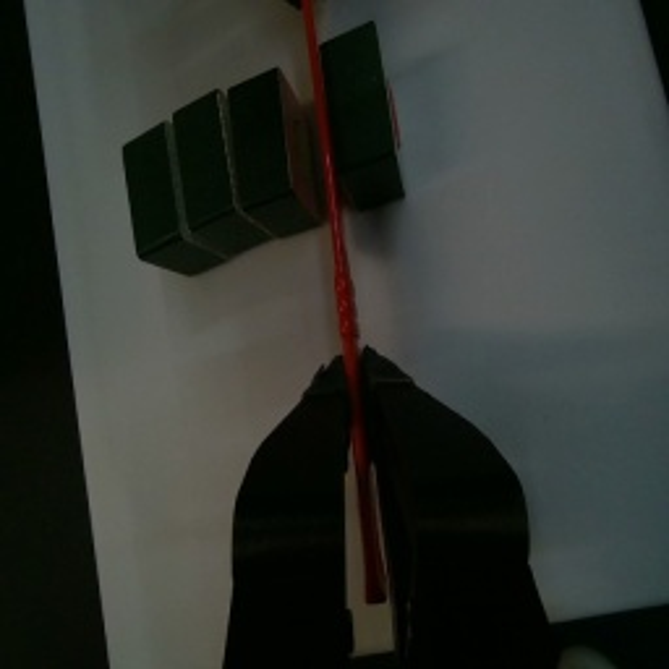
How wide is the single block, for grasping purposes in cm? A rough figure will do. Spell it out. two centimetres
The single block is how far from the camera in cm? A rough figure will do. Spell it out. fourteen centimetres
